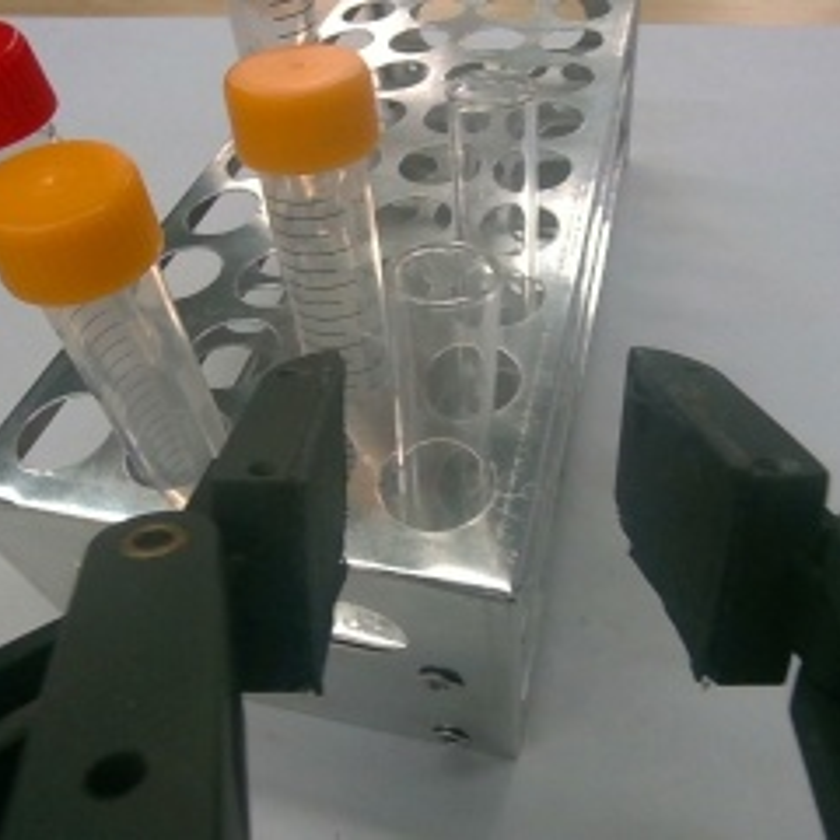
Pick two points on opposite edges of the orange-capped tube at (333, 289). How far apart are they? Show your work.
Physical size: about 6.4 cm
Edge pixels: (291, 46), (364, 460)
Apparent size = sqrt((364 - 291)^2 + (460 - 46)^2) = 420 px
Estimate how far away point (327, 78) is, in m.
0.102
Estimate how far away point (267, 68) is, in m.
0.105
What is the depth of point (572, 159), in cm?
18.2
